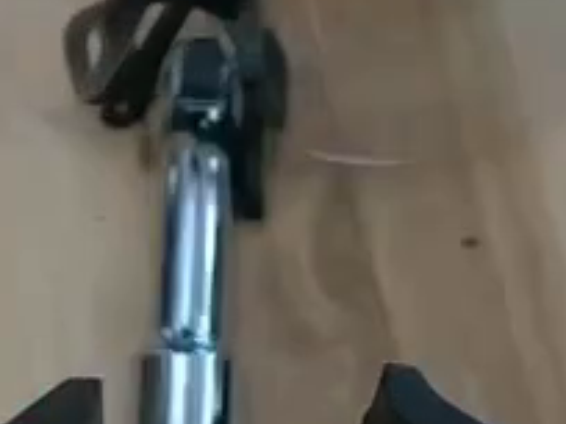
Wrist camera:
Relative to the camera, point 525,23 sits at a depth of 15.7 centimetres.
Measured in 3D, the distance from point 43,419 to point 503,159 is 9.0 centimetres.
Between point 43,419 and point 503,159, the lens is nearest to point 43,419.
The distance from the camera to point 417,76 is 15.3 centimetres.
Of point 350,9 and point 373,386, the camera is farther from point 350,9.
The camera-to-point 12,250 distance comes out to 14.0 centimetres.
